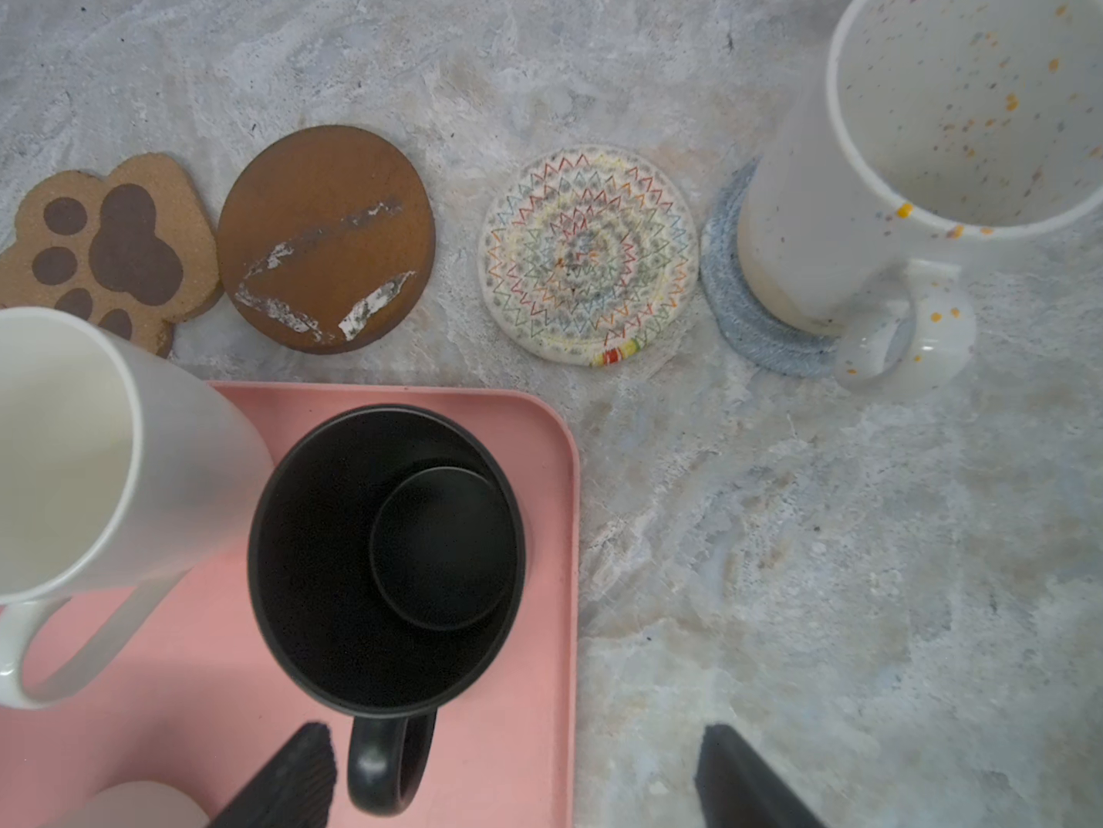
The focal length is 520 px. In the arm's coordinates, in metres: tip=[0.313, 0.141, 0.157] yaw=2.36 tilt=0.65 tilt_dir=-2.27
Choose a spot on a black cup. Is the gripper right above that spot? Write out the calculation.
Black cup: at (387, 528)
Going straight down, the gripper lands at: (543, 638)
Offset right in the picture ≈ -0.072 m
Offset up in the picture ≈ 0.046 m
Picture right, in the arm's axes = (cos(yaw), sin(yaw)) = (cos(2.36), sin(2.36)) = (-0.710, 0.704)
Picture up, in the arm's axes = (-sin(yaw), cos(yaw)) = (-0.704, -0.710)
Move = offset right · picture right + offset up · picture up = -0.072 · (-0.710, 0.704) + 0.046 · (-0.704, -0.710) = (0.019, -0.083) m
New position = tip + move = (0.313, 0.141) + (0.019, -0.083) = (0.332, 0.058) m
Length of the move = √(0.019² + (-0.083)²) = 0.085 m
Lined up (within 0.02 m)? 0.085 ≥ 0.02, so no
